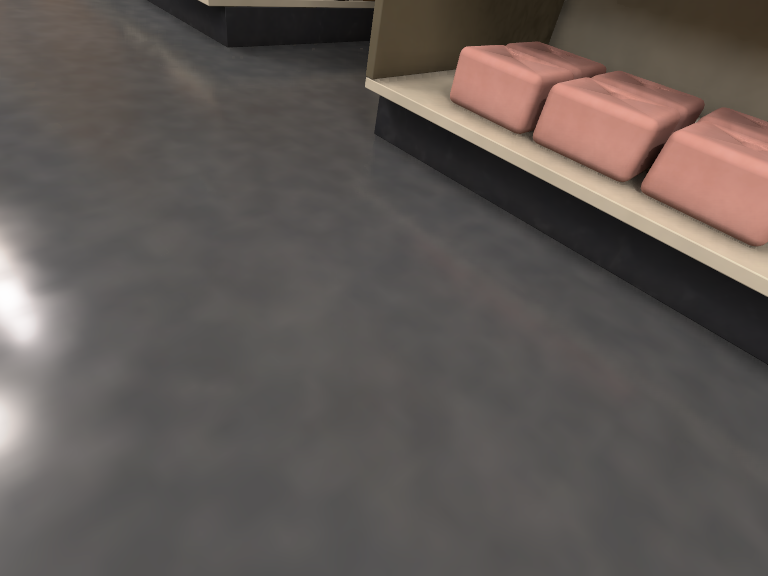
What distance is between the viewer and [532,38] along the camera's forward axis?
1011 millimetres

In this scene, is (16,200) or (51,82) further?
(51,82)

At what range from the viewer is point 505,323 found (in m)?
0.50

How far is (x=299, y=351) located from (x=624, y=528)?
1.018 ft

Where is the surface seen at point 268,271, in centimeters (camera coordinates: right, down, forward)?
(-13.3, -1.9, 50.6)

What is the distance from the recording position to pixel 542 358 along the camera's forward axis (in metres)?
0.47

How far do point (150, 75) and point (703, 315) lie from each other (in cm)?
104.7

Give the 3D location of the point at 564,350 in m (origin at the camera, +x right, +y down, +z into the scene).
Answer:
(0.200, 0.069, 0.486)

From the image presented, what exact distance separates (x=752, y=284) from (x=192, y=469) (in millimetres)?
572

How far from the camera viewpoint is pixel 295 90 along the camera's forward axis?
96.1cm

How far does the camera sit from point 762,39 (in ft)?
2.65

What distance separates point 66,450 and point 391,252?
385 millimetres

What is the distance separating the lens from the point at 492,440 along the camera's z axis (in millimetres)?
387

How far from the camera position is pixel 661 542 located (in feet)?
1.13

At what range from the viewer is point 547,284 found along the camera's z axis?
574mm

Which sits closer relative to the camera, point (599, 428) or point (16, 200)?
point (599, 428)

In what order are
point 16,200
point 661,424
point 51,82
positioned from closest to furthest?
point 661,424
point 16,200
point 51,82

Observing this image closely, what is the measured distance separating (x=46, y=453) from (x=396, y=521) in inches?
10.21

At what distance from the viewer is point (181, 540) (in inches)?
11.51

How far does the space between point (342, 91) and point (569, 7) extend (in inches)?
21.98

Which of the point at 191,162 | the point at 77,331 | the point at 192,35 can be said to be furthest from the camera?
the point at 192,35

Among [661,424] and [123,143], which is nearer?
[661,424]

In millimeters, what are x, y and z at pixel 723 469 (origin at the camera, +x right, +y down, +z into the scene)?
(311, 166, 403)
